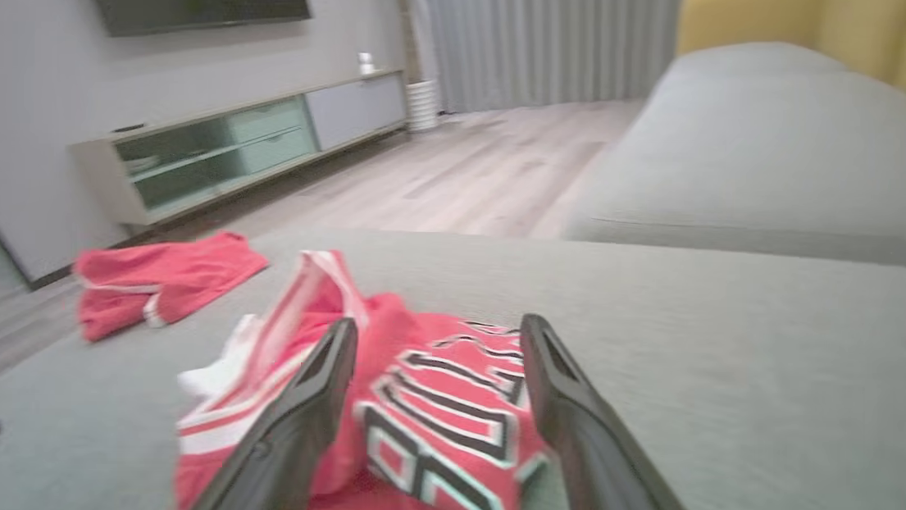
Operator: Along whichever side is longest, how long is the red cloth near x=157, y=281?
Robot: It's 17.6cm long.
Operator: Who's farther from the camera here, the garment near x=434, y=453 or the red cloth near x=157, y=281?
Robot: The red cloth is more distant.
